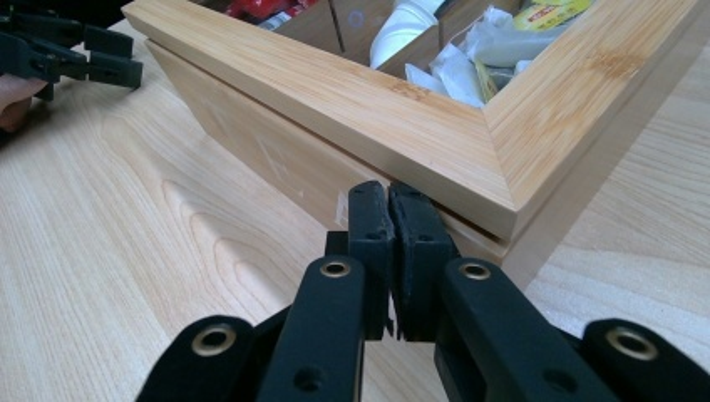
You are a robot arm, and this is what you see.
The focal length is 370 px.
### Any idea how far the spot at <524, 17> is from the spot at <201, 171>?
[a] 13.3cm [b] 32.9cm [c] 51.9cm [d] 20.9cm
[d]

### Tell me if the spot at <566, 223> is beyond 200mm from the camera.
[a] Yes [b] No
[b]

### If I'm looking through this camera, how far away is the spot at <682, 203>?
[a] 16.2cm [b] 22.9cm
[a]

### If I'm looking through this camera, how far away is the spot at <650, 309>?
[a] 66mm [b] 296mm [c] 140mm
[c]

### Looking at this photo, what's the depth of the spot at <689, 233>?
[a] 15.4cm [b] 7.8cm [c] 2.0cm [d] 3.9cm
[a]

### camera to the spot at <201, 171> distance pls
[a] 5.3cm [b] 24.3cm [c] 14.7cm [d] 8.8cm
[b]

